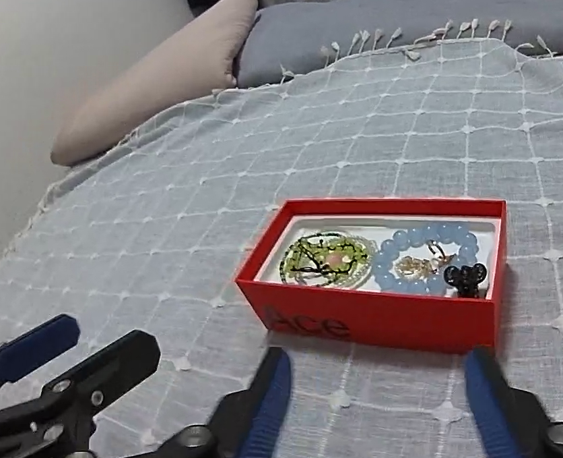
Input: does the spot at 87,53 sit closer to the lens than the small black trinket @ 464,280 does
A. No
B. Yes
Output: A
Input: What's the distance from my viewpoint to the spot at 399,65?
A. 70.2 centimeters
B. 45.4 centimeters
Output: A
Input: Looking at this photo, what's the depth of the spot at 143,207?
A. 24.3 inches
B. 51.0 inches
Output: A
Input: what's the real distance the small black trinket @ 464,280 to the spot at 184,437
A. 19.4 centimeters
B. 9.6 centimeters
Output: A
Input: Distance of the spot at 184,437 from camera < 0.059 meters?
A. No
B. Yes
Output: A
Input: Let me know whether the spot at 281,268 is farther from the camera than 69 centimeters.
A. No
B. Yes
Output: A
